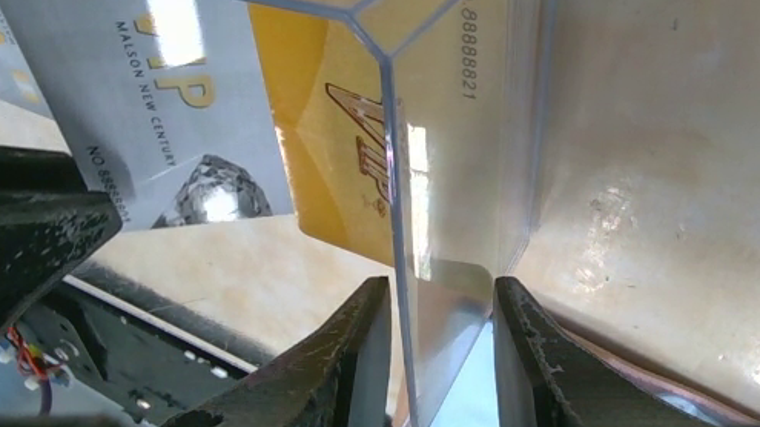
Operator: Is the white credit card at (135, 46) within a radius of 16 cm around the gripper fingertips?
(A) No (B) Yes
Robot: B
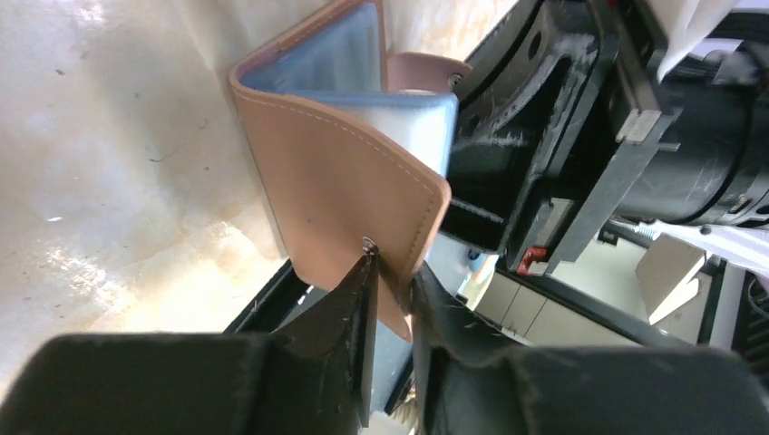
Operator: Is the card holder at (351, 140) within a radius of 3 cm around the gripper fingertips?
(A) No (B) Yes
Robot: A
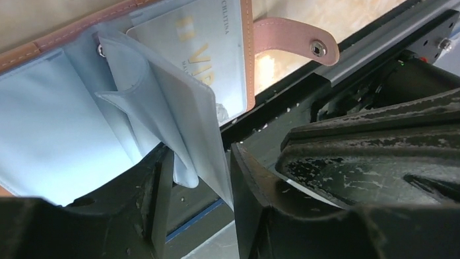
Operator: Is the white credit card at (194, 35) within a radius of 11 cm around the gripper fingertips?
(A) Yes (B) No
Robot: A
